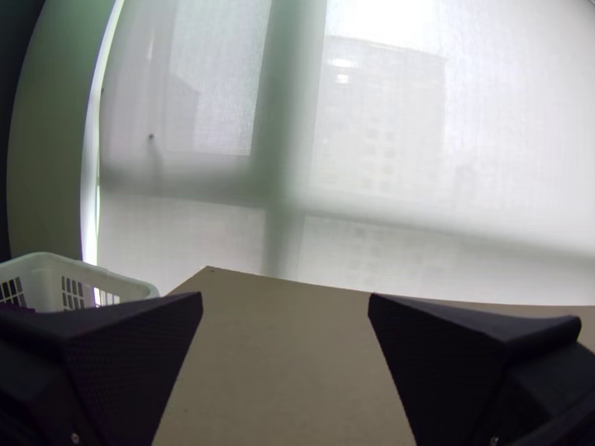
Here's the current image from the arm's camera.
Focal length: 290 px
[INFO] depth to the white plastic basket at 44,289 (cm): 46.6
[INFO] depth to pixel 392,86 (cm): 54.6
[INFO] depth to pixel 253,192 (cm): 61.0
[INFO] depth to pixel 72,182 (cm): 63.4
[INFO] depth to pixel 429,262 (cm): 60.1
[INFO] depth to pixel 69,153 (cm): 62.1
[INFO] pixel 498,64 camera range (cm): 50.1
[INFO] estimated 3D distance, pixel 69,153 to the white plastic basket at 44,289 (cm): 40.5
